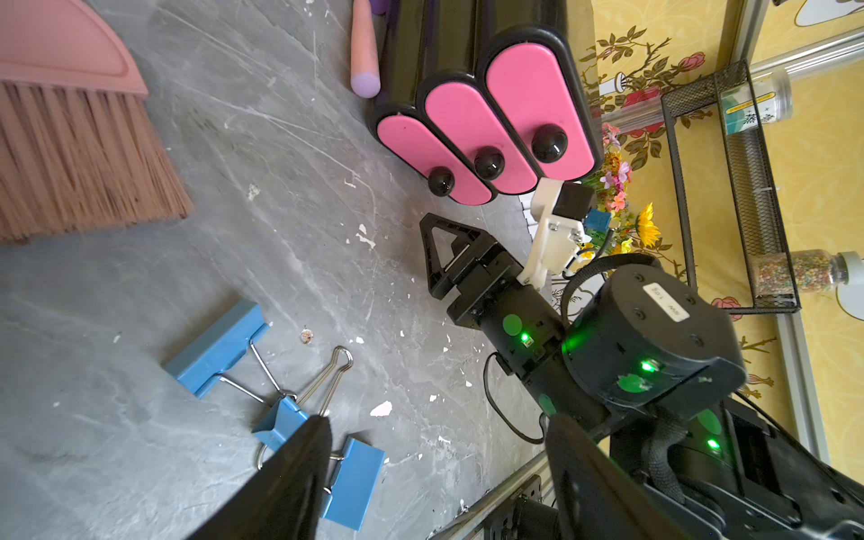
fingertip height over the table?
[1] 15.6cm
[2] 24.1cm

1

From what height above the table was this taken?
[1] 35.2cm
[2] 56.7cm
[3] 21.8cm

3

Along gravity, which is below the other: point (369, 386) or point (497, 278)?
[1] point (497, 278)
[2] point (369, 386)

2

